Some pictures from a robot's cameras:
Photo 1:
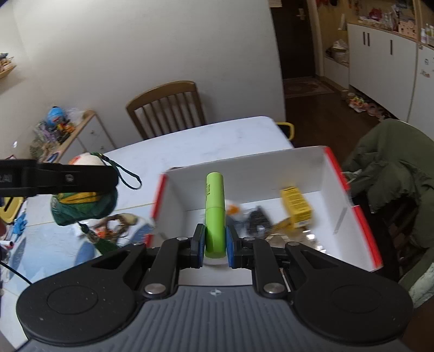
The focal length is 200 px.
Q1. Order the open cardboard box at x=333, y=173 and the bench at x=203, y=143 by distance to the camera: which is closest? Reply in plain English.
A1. The closer one is the open cardboard box.

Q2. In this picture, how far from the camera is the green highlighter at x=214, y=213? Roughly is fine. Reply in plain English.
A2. 15 centimeters or so.

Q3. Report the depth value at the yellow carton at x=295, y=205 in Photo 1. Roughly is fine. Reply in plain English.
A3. 31 centimeters, roughly.

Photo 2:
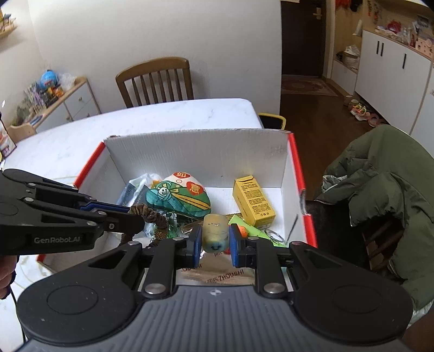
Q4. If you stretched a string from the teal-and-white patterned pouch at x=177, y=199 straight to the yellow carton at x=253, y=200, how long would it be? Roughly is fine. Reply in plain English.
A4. It comes to 10 centimeters.

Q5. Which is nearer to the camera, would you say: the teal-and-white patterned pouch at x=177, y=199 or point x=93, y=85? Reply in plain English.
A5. The teal-and-white patterned pouch at x=177, y=199, it seems.

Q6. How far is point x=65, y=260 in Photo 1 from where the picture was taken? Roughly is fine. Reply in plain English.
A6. About 39 centimeters.

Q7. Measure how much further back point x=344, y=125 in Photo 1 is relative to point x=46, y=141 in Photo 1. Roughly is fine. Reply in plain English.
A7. 70 centimeters, approximately.

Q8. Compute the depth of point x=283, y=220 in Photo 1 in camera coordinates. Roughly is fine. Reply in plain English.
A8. Depth: 32 centimeters.

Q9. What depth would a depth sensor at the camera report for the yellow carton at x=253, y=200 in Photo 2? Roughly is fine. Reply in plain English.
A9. Depth: 26 centimeters.

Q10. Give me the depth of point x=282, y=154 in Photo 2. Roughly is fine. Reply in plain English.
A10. 26 centimeters or so.

